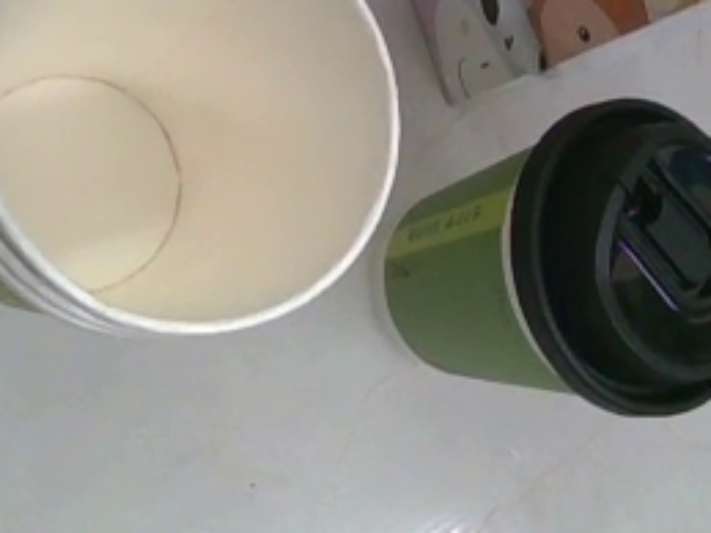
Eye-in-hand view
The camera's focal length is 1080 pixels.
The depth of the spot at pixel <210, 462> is 352 millimeters.
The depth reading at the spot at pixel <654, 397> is 298 millimeters.
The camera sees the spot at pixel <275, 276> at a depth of 231 millimeters.
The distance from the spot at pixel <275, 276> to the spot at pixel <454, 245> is 103 millimeters.
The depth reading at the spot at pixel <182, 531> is 346 millimeters.
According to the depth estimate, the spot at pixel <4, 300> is 318 millimeters from the camera.
